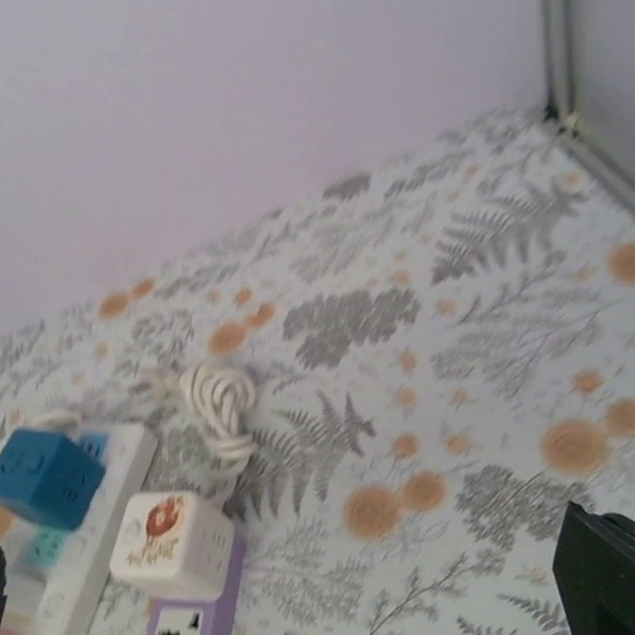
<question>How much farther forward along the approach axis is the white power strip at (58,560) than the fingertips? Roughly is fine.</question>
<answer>28 cm</answer>
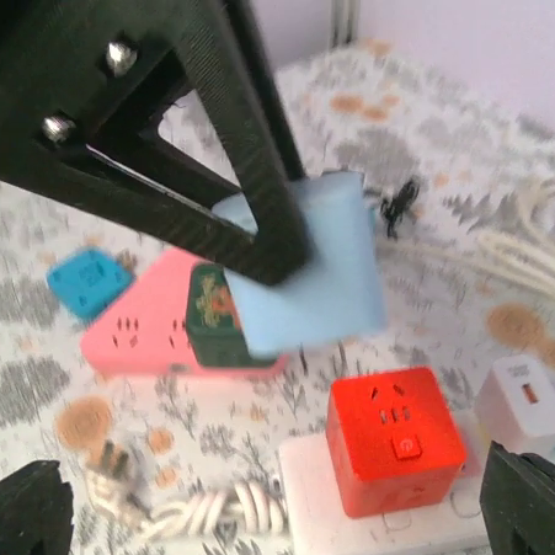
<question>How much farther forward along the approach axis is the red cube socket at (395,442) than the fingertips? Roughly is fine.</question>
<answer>14 cm</answer>
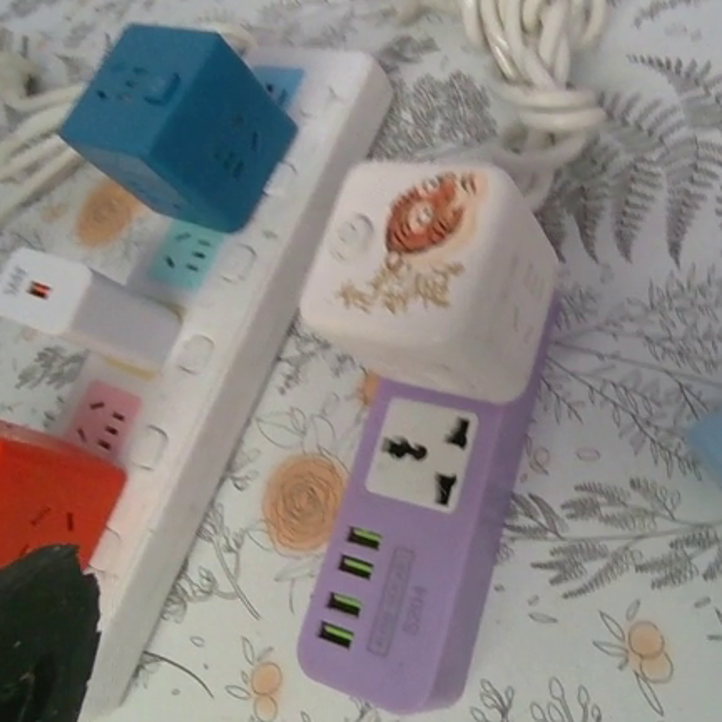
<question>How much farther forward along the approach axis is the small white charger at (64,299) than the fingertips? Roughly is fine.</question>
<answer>17 cm</answer>
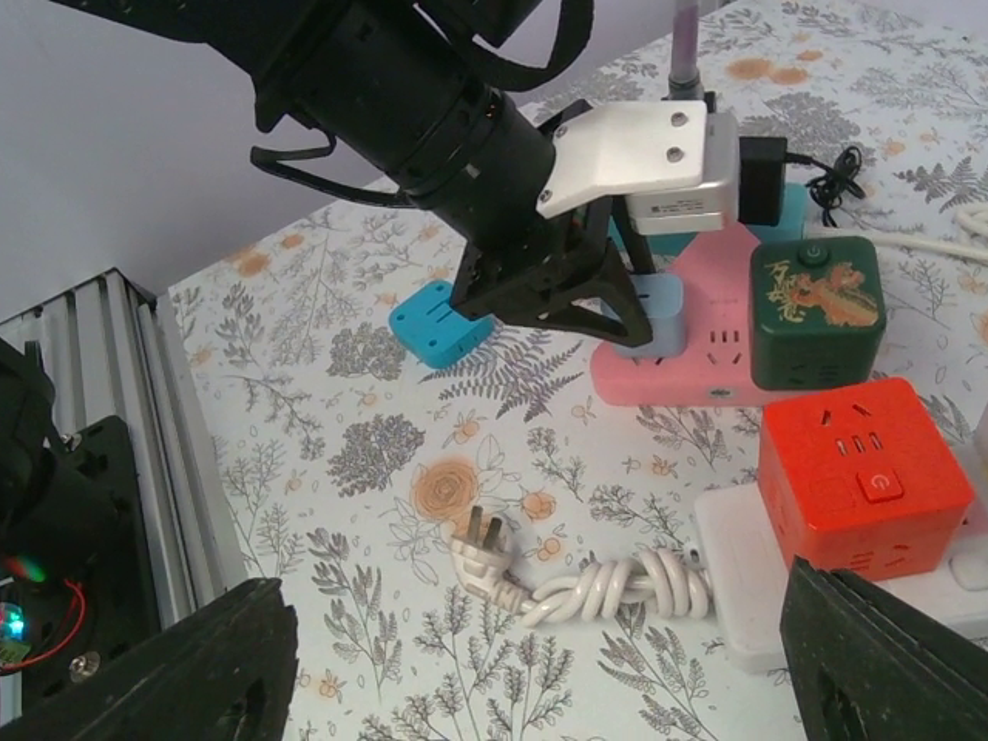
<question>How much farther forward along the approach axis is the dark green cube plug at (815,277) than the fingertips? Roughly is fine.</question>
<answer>23 cm</answer>
